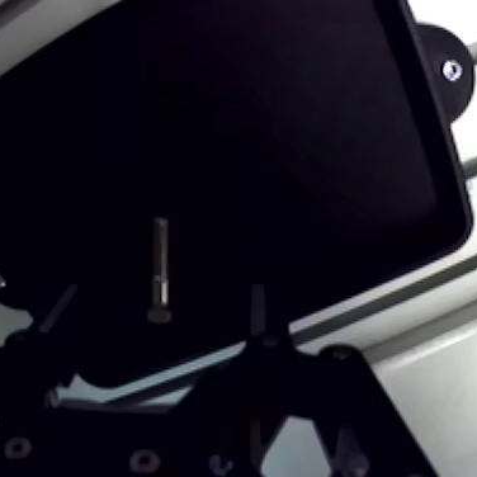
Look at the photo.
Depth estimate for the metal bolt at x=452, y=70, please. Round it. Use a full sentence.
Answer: The distance from the camera to the metal bolt at x=452, y=70 is 17cm.
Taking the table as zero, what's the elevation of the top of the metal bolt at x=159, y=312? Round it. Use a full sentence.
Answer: Measured up from the table, the highest point of the metal bolt at x=159, y=312 is at 2cm.
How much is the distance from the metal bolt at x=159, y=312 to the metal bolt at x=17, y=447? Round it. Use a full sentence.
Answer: The segment joining the metal bolt at x=159, y=312 and the metal bolt at x=17, y=447 has a length of 13cm.
